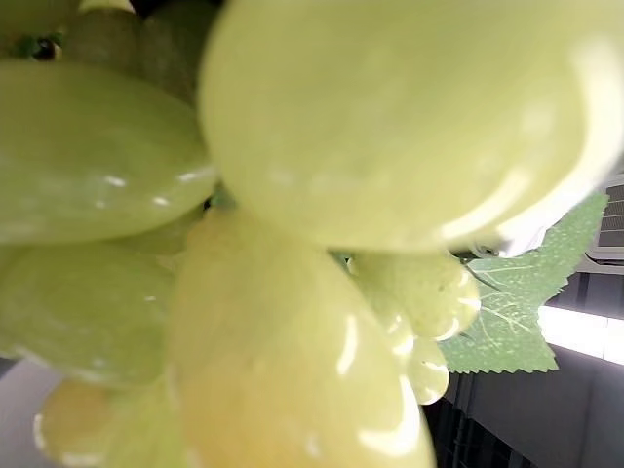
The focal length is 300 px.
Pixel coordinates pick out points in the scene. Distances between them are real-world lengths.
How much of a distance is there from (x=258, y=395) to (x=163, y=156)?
48 millimetres

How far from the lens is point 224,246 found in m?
0.064

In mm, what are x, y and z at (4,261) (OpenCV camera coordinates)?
(-62, 2, 60)

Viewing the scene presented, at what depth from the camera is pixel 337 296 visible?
2.52 inches

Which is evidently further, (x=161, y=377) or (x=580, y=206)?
(x=580, y=206)

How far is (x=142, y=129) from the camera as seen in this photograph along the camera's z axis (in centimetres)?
5.6

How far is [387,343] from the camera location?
0.238ft

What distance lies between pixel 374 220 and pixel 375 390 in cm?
3.5

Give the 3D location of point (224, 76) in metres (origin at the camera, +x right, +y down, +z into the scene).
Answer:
(-0.017, -0.032, 0.055)

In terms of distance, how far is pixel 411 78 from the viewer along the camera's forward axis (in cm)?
5.0

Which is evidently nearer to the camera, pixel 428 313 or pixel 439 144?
pixel 439 144

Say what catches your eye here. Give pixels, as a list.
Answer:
- grapes (292, 194)

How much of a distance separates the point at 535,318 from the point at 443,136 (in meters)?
0.110

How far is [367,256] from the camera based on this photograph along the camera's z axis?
7.9 cm

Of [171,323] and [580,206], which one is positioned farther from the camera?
[580,206]

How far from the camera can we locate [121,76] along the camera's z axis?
58mm

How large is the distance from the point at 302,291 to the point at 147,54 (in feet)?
0.196

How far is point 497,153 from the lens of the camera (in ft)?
0.182
